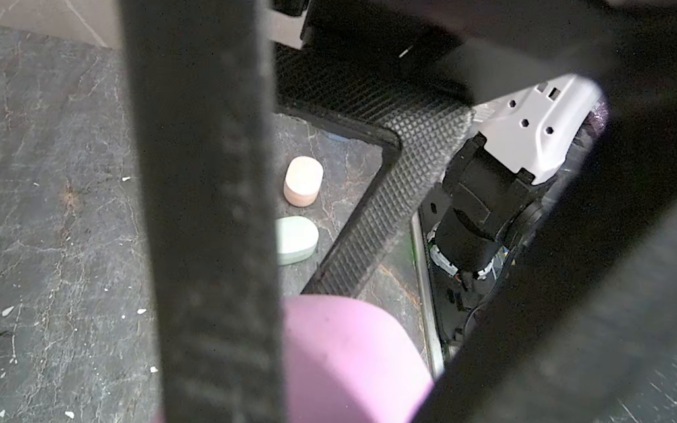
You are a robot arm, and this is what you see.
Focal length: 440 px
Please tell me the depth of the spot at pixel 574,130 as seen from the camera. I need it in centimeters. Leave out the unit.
36.5
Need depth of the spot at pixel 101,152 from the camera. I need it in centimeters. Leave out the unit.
48.4
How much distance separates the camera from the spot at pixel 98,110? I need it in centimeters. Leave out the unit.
52.4
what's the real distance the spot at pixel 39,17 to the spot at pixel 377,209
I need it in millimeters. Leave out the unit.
757
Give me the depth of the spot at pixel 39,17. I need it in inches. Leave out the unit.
24.7
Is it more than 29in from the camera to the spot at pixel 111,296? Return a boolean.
False
